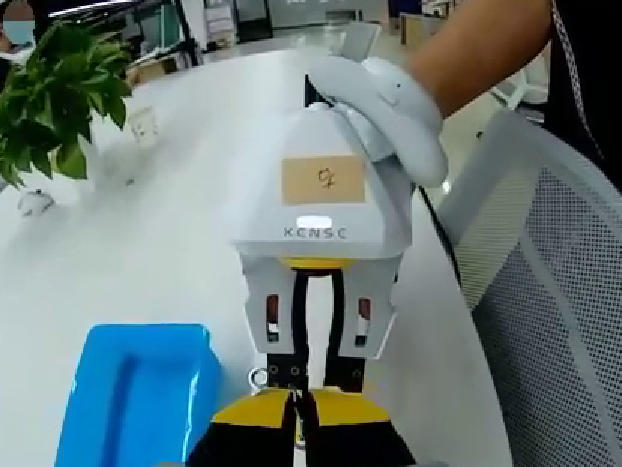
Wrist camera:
(1) Of the point at column 188, row 311 and the point at column 42, row 210, which is a longer way from the camera?
Solution: point at column 42, row 210
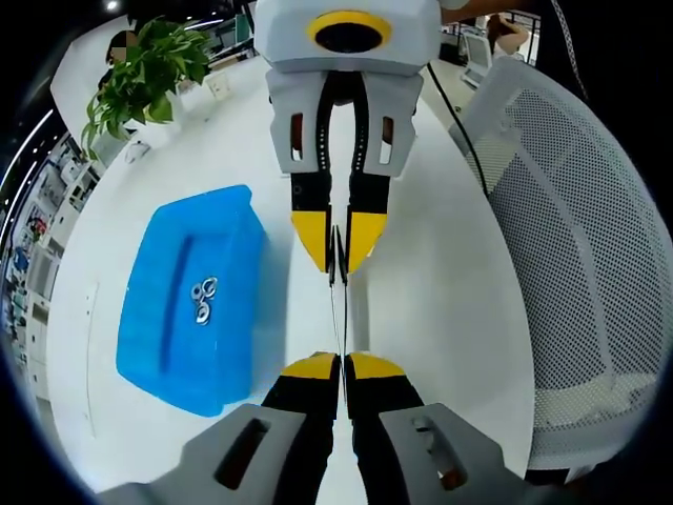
(2) Of the point at column 507, row 301 and the point at column 274, row 68, which is a longer way from the camera?
Solution: point at column 507, row 301
